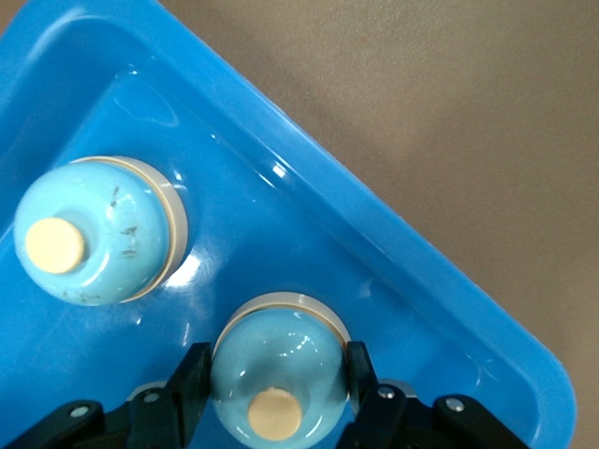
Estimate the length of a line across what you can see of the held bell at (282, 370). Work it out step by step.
True size ≈ 5.4 cm
Edge pixels: (211, 370), (345, 370)
Apparent size = 345 − 211 = 134 px
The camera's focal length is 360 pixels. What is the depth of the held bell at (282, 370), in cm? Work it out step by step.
Depth = focal length × true size / apparent size = 360 × 5.4 / 134 = 14.5 cm
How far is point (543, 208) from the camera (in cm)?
16.1
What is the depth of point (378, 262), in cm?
14.4
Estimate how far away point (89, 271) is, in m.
0.129
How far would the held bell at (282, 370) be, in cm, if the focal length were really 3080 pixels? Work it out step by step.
Depth = focal length × true size / apparent size = 3080 × 5.4 / 134 = 124.1 cm
